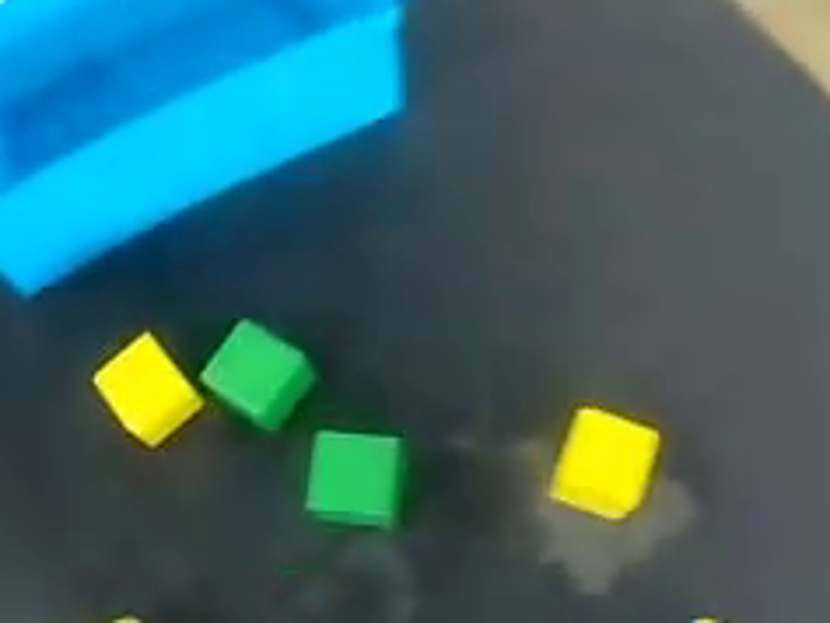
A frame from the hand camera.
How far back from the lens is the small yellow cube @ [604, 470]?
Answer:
approximately 26.0 cm
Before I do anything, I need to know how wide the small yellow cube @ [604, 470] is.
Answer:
approximately 3.2 cm
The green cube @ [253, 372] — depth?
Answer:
approximately 28.1 cm
